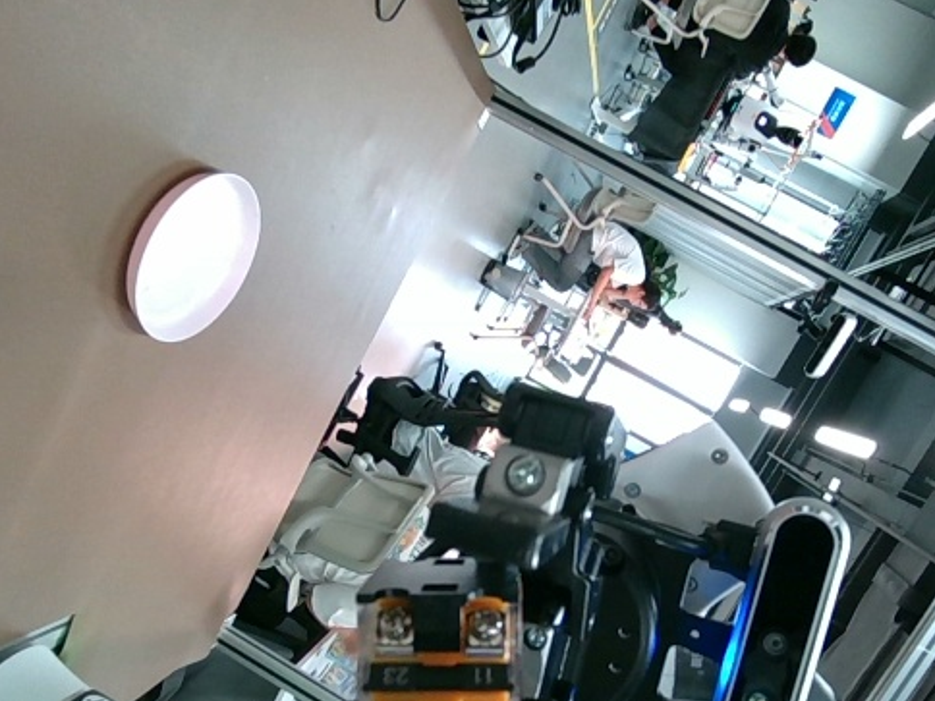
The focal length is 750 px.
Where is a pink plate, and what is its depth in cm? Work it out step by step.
Position in the image: (196, 255)
Edge pixels: (150, 337), (231, 175)
Size in pixels = √((231 − 150)² + (337 − 175)²) = 181 px
True size ≈ 17.7 cm
Distance = focal length × true size ÷ size in pixels = 750 × 17.7 ÷ 181 = 73.3 cm
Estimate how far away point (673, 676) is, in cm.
26.1
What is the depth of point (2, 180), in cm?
51.0
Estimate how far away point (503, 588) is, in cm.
14.7
